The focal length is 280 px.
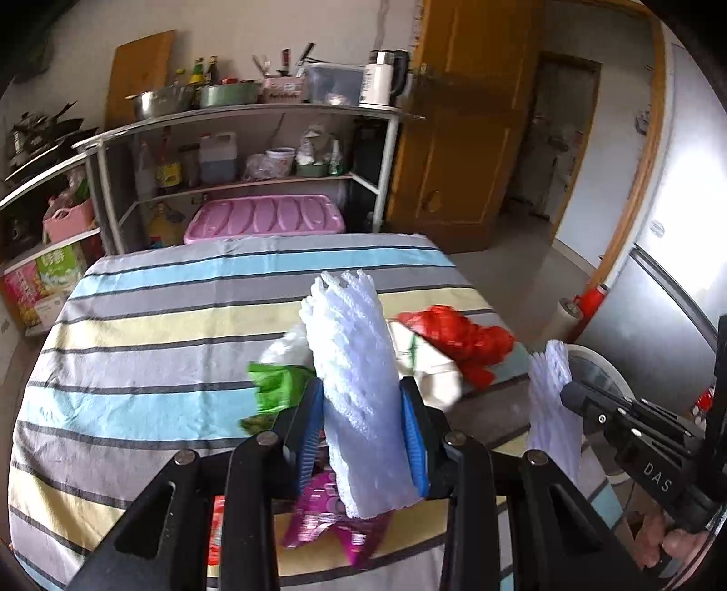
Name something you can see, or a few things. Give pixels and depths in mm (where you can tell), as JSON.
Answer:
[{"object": "wooden door", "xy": [468, 136], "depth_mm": 1057}, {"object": "striped cloth", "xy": [159, 328], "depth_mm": 233}, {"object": "striped bench", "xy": [136, 318], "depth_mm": 235}, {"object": "refrigerator", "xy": [672, 191]}]

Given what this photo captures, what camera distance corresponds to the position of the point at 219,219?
0.839 m

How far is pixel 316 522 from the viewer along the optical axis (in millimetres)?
109

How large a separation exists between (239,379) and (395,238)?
325mm

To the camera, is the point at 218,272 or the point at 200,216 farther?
the point at 200,216

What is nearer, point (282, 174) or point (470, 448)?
point (470, 448)

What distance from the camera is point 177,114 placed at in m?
0.504

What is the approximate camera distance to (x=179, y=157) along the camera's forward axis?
0.811m

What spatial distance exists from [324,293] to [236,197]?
1137 millimetres

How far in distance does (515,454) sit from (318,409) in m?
0.186

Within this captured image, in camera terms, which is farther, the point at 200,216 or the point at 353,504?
the point at 200,216

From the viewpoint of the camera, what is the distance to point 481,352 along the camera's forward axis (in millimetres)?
225

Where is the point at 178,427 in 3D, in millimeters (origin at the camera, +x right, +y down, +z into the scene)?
(-137, 87, 166)

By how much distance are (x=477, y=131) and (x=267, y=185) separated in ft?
3.324

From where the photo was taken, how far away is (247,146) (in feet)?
3.303

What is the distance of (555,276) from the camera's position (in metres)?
1.648

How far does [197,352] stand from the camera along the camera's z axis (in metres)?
0.222

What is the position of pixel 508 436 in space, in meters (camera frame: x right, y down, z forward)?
(0.127, 0.105, 0.197)
